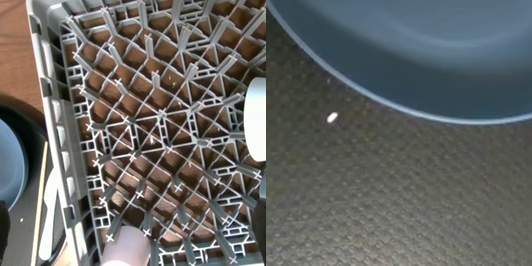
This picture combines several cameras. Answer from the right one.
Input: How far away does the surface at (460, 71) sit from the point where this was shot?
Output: The camera is 0.277 m from the surface at (460, 71).
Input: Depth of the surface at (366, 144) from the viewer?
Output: That's 0.277 m.
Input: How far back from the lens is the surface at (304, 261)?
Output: About 0.272 m.
